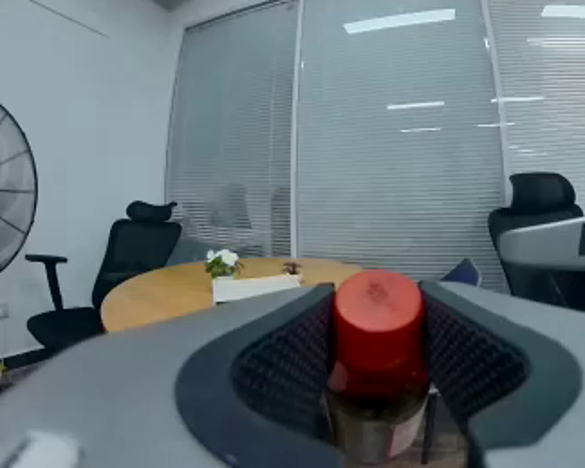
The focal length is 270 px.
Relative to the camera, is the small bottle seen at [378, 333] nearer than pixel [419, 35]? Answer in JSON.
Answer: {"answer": true}
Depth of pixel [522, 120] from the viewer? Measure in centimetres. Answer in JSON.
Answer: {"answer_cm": 89}
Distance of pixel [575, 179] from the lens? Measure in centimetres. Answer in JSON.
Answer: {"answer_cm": 82}
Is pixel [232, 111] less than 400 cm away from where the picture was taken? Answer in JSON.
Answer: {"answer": true}
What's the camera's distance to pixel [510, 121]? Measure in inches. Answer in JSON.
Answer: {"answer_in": 36}
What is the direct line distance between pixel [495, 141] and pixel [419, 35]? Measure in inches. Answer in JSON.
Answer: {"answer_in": 28}
